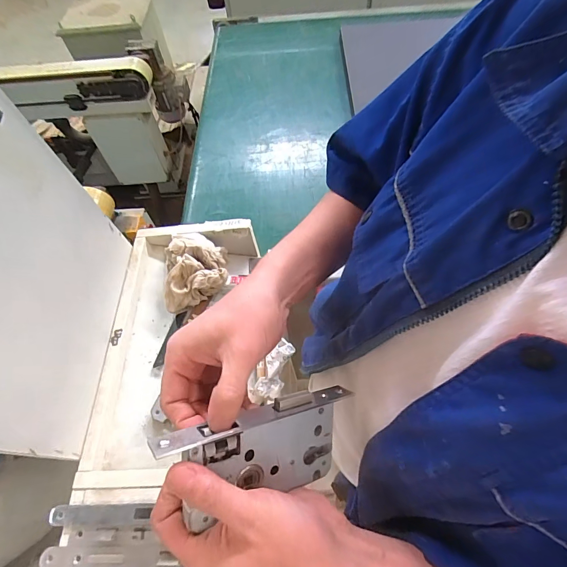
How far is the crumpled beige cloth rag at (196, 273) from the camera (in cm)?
57.7
